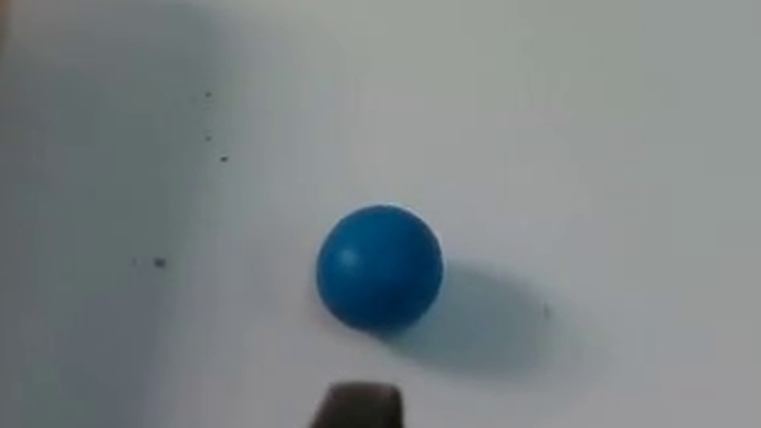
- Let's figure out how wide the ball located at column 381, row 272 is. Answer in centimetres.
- Approximately 4.2 centimetres
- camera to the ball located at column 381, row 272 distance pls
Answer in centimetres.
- Approximately 45.5 centimetres
